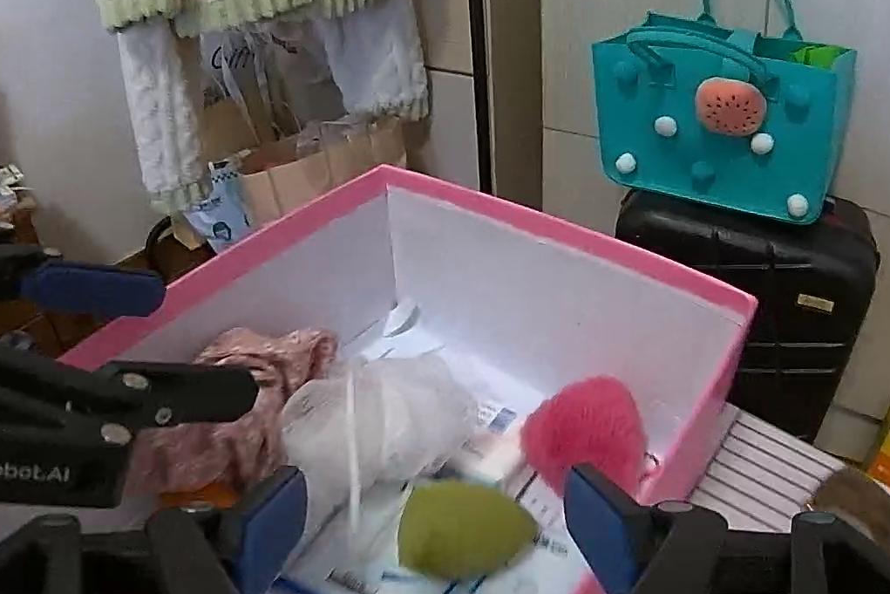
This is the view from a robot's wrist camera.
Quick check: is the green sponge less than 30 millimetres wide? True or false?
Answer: False
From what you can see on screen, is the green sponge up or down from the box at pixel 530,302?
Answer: Down
